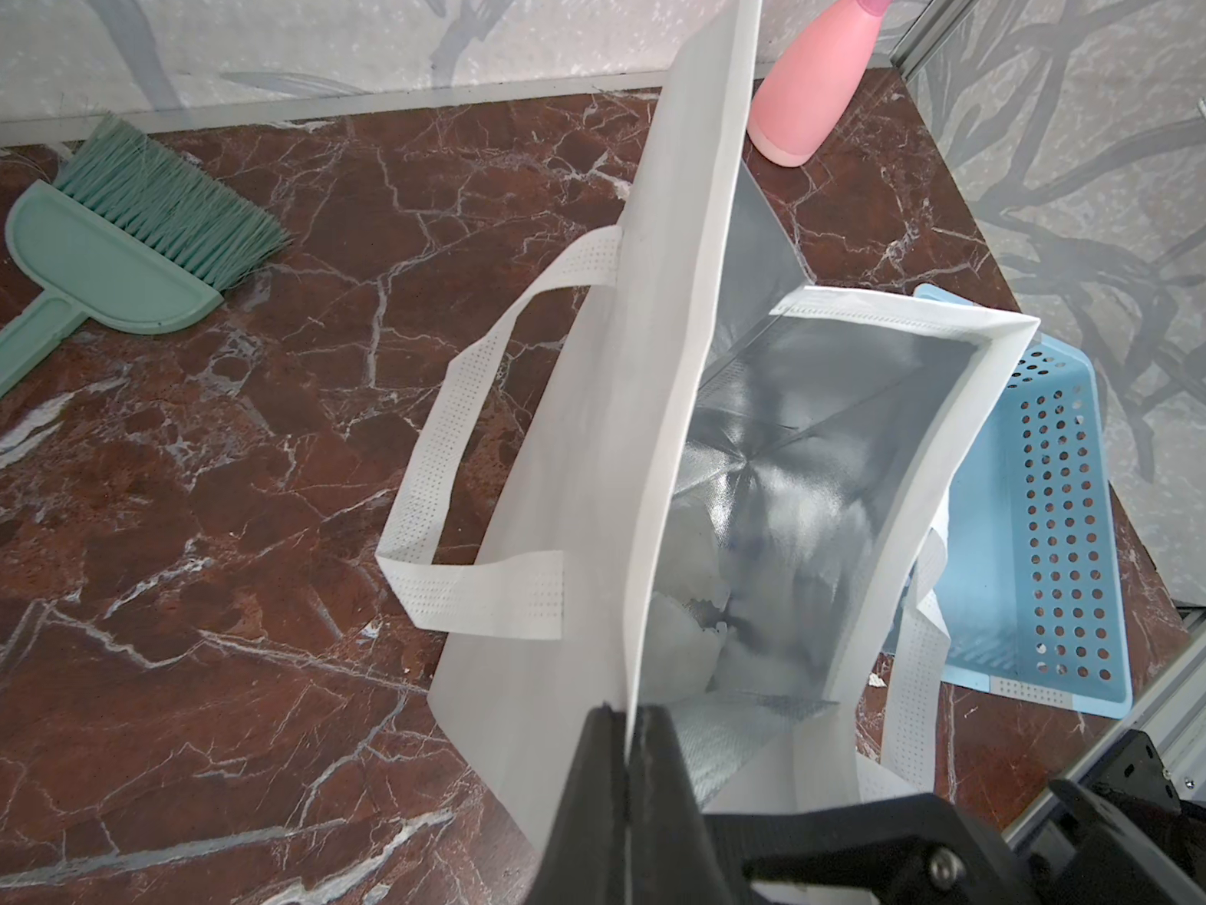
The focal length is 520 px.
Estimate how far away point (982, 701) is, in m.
0.455
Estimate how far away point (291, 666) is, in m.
0.310
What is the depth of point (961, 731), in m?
0.441
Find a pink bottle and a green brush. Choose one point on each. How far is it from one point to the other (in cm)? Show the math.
Pink bottle: pixel (803, 97), depth ≈ 48.7 cm
Green brush: pixel (133, 238), depth ≈ 33.4 cm
Difference across the image ≈ 51.9 cm
Depth difference = 48.7 − 33.4 = 15.3 cm
Straight-line distance = √(difference across the image² + depth difference²) = √(51.9² + 15.3²) = 54.1 cm
